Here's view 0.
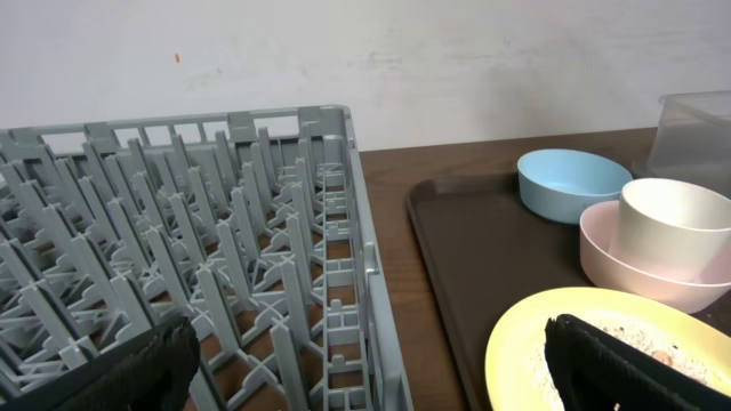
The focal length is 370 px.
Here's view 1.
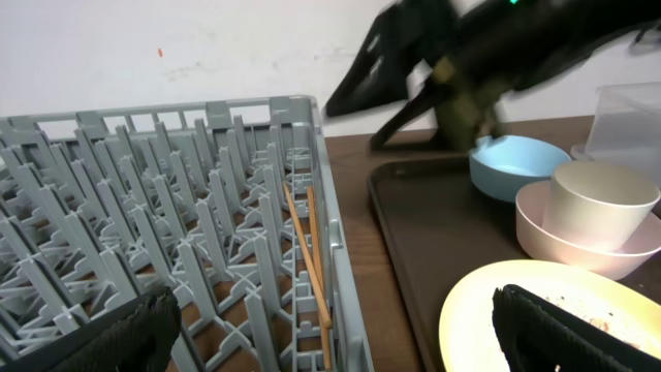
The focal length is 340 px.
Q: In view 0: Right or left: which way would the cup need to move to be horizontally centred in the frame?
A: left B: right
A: A
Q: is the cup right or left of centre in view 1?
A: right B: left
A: A
